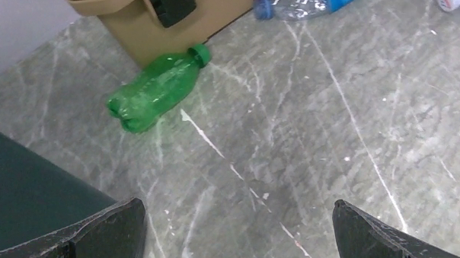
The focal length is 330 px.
(1) nearest to the jaws — the green bottle near column 162, row 84 or the crushed blue-labelled bottle near column 306, row 0?
Solution: The green bottle
